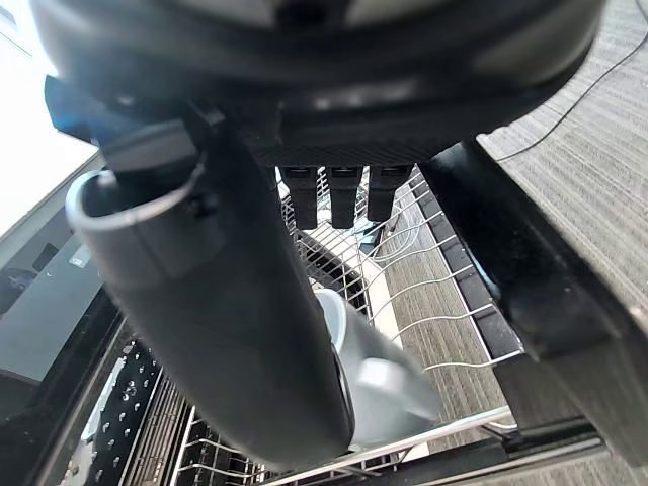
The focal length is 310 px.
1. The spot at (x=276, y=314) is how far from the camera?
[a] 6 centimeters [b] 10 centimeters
[a] 6 centimeters
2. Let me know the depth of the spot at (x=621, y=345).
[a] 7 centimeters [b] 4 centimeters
[a] 7 centimeters
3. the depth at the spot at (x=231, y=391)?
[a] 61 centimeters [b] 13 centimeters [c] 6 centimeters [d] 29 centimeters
[c] 6 centimeters
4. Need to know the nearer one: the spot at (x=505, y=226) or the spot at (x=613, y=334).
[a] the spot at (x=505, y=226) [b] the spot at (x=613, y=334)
[b] the spot at (x=613, y=334)
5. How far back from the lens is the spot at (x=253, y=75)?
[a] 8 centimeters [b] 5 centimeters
[b] 5 centimeters
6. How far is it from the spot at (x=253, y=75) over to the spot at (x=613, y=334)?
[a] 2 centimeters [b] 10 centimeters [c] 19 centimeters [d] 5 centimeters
[b] 10 centimeters
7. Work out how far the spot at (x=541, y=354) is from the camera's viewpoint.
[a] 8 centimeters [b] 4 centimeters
[a] 8 centimeters
